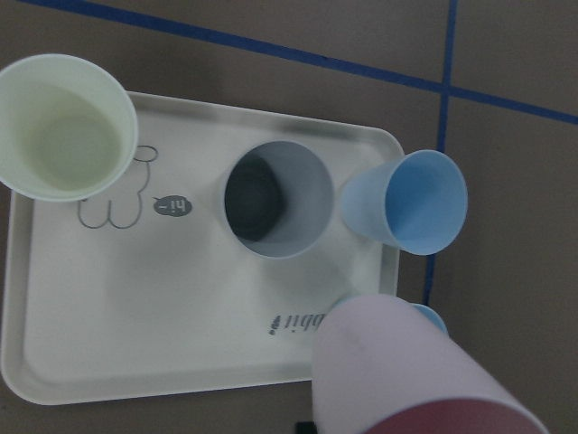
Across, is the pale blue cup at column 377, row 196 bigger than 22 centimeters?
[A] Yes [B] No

B

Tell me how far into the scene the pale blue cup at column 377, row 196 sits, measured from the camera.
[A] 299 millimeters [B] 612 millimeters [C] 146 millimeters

A

